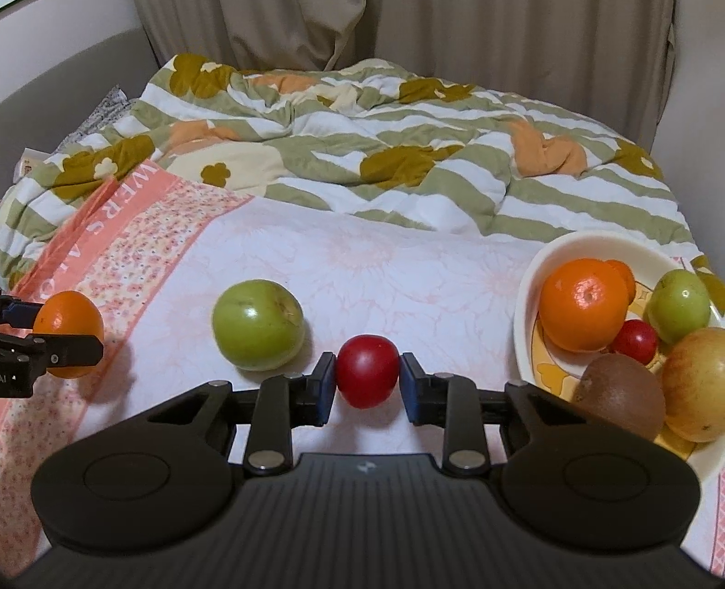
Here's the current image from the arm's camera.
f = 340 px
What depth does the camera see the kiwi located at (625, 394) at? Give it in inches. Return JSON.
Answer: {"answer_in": 5.0}
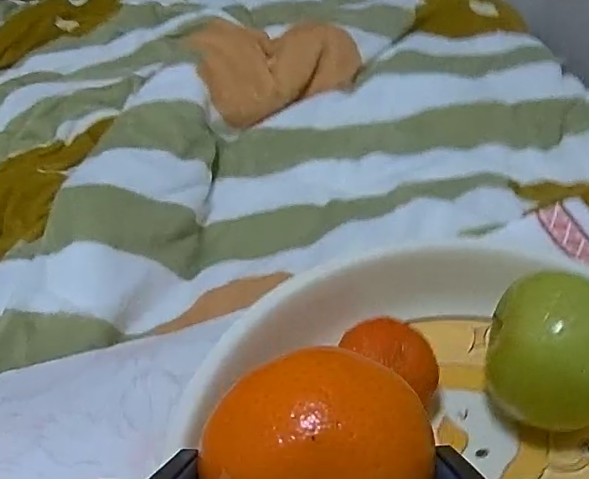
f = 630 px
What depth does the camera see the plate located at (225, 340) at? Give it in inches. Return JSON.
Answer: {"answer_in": 8.0}
